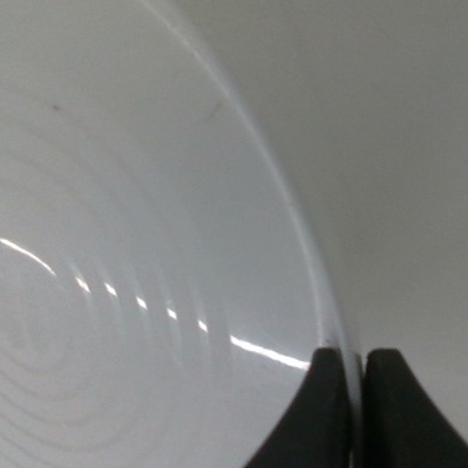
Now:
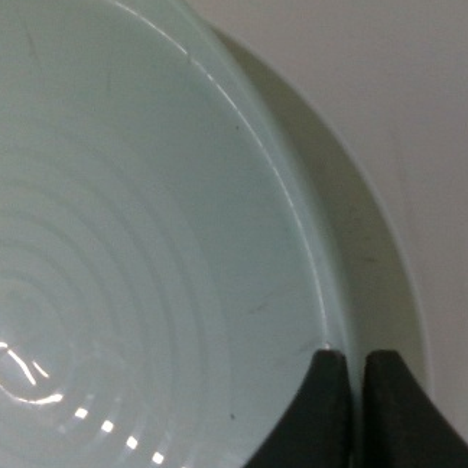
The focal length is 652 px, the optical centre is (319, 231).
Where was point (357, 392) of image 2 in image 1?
on the gripper
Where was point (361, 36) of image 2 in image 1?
out of view
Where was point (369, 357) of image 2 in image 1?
on the gripper
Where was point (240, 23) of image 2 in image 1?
out of view
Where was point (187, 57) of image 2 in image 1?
out of view
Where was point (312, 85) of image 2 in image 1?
out of view
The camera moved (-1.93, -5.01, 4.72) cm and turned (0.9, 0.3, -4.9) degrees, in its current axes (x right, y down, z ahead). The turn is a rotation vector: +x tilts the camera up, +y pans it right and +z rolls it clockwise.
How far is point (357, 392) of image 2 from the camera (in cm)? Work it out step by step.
Match in image 1: it moves with the camera, so can't triangulate
Estimated depth ≈ 13.6 cm
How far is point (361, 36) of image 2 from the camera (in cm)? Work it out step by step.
Match in image 1: out of view, so can't triangulate
Estimated depth ≈ 14.8 cm
